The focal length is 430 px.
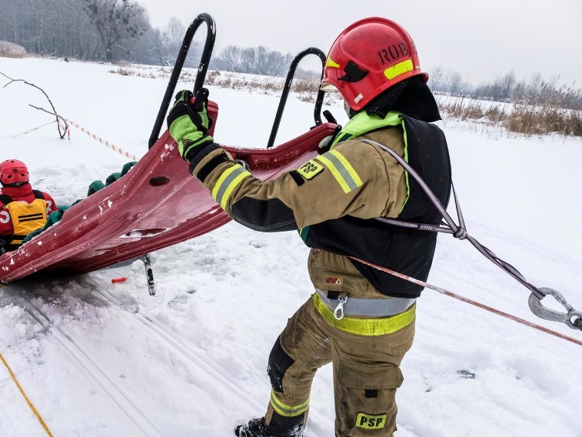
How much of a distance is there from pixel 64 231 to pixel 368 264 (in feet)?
6.31

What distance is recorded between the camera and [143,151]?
8228mm

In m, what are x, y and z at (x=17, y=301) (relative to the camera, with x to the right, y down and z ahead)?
(-2.01, 0.61, 3.17)

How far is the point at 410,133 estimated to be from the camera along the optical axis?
1402 mm

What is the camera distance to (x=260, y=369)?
9.00ft

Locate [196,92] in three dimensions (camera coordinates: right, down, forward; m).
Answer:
(-0.37, -0.49, 1.65)

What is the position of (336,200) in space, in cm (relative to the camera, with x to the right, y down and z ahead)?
(14, -6, 131)

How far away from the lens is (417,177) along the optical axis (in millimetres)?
1363

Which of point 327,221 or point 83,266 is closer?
point 327,221

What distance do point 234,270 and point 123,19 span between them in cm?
6356

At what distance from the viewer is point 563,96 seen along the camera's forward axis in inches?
413

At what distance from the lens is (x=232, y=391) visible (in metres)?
2.55

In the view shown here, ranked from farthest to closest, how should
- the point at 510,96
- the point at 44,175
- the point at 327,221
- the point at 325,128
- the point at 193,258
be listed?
the point at 510,96 > the point at 44,175 > the point at 193,258 > the point at 325,128 > the point at 327,221

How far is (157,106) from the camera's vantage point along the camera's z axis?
12790mm

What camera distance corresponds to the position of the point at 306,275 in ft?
12.6

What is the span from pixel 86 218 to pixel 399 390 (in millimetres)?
2115

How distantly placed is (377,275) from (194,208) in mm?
1355

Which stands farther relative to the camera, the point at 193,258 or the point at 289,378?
the point at 193,258

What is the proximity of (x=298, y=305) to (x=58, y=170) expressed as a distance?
4.88 metres

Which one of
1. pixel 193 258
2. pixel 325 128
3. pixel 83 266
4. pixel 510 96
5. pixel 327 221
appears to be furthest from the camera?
pixel 510 96

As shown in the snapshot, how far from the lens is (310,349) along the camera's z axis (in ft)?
6.24

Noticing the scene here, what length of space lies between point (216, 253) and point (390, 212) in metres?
3.05

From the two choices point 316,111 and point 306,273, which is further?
point 306,273
